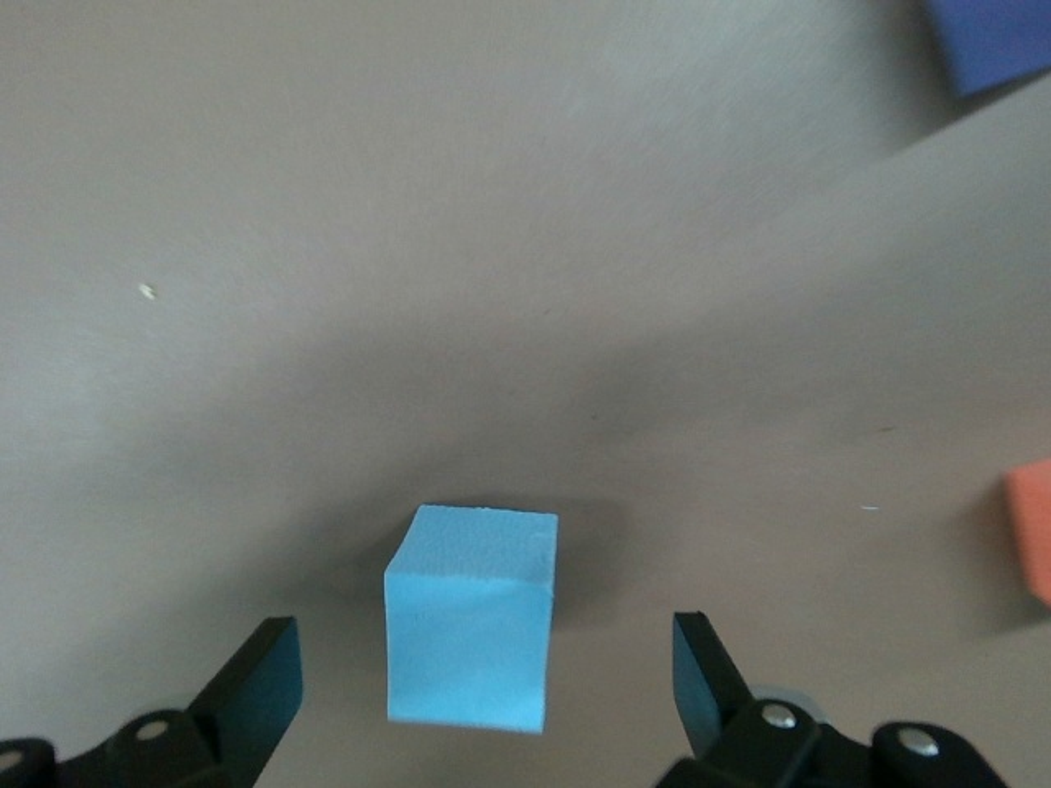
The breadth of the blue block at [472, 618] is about 0.053 m.
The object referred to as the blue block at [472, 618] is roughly 0.079 m long.
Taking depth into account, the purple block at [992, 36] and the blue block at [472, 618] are 0.244 m apart.
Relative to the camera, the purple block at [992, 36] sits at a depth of 0.196 m.
